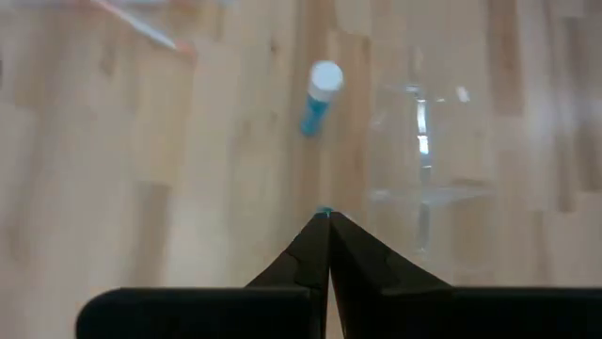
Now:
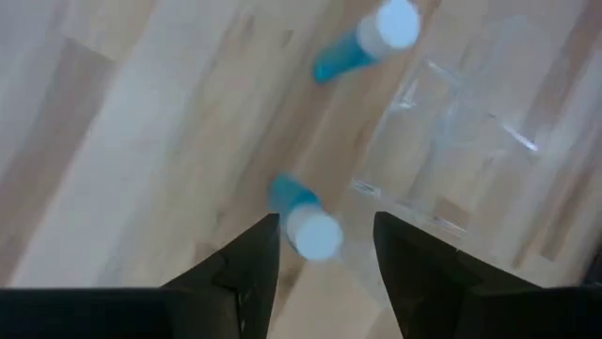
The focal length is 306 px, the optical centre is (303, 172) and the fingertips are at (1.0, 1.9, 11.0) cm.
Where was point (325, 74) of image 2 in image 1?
[308, 127]
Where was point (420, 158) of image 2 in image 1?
[417, 155]
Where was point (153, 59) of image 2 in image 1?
[194, 174]
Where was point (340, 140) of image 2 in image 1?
[343, 166]
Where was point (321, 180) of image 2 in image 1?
[343, 200]
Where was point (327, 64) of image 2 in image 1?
[307, 120]
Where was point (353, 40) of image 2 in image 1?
[310, 97]
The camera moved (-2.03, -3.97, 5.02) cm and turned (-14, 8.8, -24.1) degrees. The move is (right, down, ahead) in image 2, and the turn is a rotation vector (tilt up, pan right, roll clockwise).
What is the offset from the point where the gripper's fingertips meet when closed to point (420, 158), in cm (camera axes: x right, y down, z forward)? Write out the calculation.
Same point in image 1: (417, 155)
Lens distortion: small
Corrected for the turn = (417, 155) rotated by (14, -8.8, 24.1) degrees = (382, 121)
Disparity in x = 382 - 420 = -38 px
Pixels from centre = 382 - 303 = 79 px
Depth = (focal length × move right - pixels from centre × move ahead) / disparity = (306 × (-2.03) - 79 × 5.02) / (-38) = (-621.18 - 396.58) / (-38) = -1017.76 / (-38) = 26.8 cm
Right of the camera ≈ 10.4 cm
Down from the camera ≈ -1.2 cm
Offset = (right, down, depth) - fingertips = (10.4, -1.2, 26.8) - (1.0, 1.9, 11.0) = (9.4, -3.1, 15.8) cm
Between the fingers? no
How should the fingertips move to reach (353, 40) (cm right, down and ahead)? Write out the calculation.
Same point in image 1: (310, 97)
Lens distortion: small
Corrected for the turn = (310, 97) rotated by (14, -8.8, 24.1) degrees = (312, 14)
Disparity in x = 312 - 353 = -41 px
Pixels from centre = 312 - 303 = 9 px
Depth = (focal length × move right - pixels from centre × move ahead) / disparity = (306 × (-2.03) - 9 × 5.02) / (-41) = (-621.18 - 45.18) / (-41) = -666.36 / (-41) = 16.3 cm
Right of the camera = (x - centre x) × depth / focal length = (353 - 303) × 16.3 / 306 = 2.7 cm
Down from the camera = (y - centre y) × depth / focal length = (40 - 172) × 16.3 / 306 = -7.0 cm
Offset = (right, down, depth) - fingertips = (2.7, -7.0, 16.3) - (1.0, 1.9, 11.0) = (1.7, -8.9, 5.3) cm
Between the fingers? no
